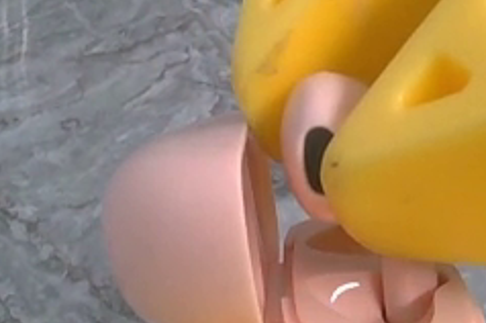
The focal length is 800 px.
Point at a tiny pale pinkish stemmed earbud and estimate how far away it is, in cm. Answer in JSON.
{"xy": [319, 117], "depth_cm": 7.8}
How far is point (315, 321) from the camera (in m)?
0.07
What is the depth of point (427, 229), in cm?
7.5
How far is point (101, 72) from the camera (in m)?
0.58
